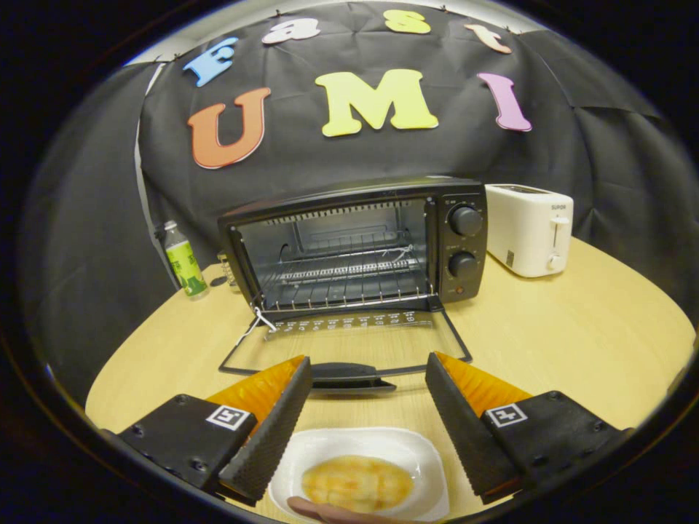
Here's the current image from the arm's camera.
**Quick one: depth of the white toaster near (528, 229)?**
Looks like 29.0 cm.

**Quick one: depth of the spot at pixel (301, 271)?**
Looks like 40.1 cm.

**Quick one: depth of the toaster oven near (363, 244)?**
Looks like 47.9 cm.

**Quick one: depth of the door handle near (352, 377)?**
Looks like 18.1 cm.

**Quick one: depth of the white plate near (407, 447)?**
Looks like 12.3 cm.

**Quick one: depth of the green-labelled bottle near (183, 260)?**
Looks like 42.3 cm.

